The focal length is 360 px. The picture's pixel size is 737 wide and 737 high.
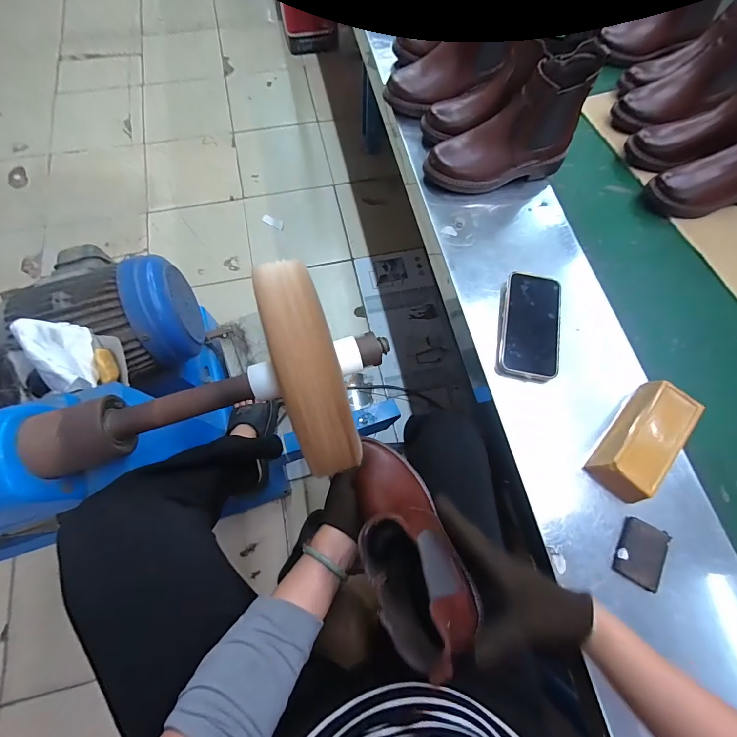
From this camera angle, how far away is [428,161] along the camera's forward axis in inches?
23.95

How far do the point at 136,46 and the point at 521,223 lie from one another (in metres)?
2.555

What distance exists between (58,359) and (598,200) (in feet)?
3.104

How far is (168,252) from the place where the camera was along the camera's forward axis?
1.459m

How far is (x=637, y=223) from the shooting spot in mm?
632

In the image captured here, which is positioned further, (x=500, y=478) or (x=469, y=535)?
(x=500, y=478)

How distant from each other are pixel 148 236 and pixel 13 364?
118.0 cm

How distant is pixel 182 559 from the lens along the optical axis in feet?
1.232

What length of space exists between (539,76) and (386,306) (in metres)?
0.932

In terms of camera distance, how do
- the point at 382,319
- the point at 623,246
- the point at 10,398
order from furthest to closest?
the point at 382,319
the point at 623,246
the point at 10,398

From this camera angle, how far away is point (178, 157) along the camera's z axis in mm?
1653

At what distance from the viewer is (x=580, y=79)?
51.7 centimetres

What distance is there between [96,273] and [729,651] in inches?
41.59

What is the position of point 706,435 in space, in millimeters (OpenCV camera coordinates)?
(489, 96, 516)

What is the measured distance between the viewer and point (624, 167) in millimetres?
671

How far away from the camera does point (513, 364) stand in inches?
20.41

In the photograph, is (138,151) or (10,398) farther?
(138,151)

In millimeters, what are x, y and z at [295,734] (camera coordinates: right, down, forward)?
(-68, 340, 331)

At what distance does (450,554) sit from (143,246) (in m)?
1.654

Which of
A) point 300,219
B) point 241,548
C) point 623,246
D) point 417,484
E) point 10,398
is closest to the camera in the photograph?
point 417,484

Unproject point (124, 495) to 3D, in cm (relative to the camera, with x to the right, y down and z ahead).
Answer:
(-24.1, 12.5, 35.1)

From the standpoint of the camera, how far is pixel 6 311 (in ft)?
2.027
